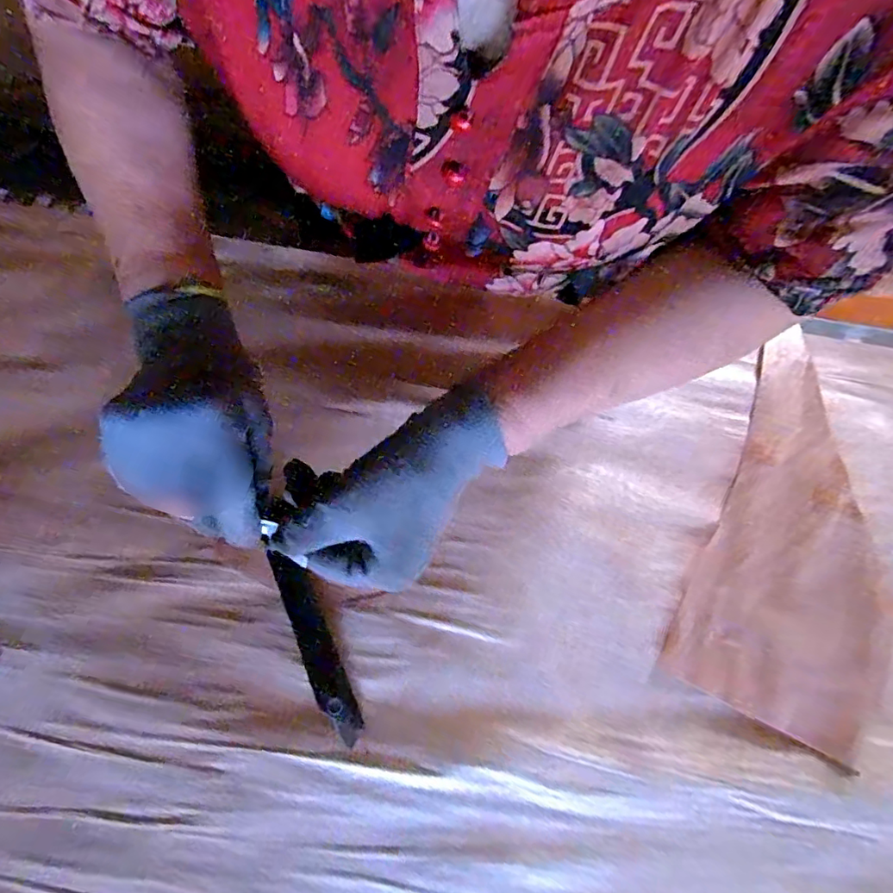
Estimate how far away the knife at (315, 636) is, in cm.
36.0
